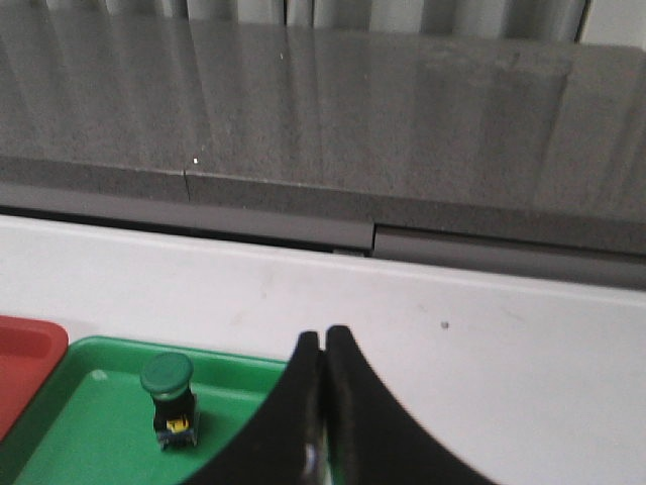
I'm wondering whether the green cap at pixel [167, 374] is less wide than 2cm.
=> no
Depth of the green tray at pixel [84, 431] from the viewer? [cm]
=> ~42.1cm
What's the distance between the green cap at pixel [167, 374] and the red tray at pixel [32, 344]? [cm]
=> ~18.6cm
